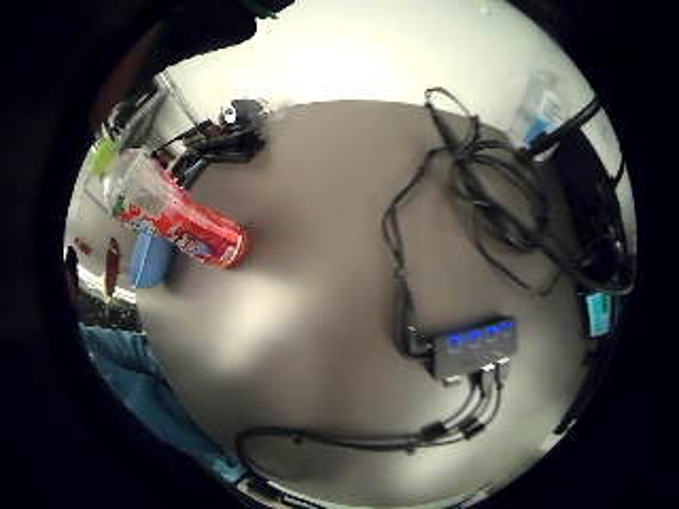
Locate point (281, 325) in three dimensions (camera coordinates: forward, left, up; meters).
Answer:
(0.146, 0.065, -0.082)

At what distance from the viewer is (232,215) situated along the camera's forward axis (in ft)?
0.705

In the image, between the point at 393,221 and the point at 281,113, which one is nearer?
the point at 393,221

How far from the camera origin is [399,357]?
0.116 metres

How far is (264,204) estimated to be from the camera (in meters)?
0.207

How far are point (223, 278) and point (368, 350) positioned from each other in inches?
7.75

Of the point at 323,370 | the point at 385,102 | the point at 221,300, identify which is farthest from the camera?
the point at 385,102

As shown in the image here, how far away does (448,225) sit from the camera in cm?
15.2

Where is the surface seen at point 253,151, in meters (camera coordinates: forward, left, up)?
(0.262, 0.182, 0.187)

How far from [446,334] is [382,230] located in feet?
0.376

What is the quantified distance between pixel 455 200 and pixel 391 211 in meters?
0.083

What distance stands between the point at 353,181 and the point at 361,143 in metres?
0.081

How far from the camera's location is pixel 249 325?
0.497 ft

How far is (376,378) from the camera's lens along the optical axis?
113 mm

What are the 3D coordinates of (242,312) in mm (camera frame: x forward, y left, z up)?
(158, 119, -79)

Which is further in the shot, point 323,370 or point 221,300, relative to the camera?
point 221,300

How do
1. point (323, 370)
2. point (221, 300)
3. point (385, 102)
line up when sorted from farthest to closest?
point (385, 102), point (221, 300), point (323, 370)

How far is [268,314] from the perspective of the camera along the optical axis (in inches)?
5.99

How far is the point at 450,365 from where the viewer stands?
89 mm

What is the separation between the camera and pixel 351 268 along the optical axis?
155 mm

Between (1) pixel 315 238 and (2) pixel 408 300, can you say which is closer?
(2) pixel 408 300

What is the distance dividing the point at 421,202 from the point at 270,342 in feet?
0.732

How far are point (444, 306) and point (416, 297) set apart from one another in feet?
0.092
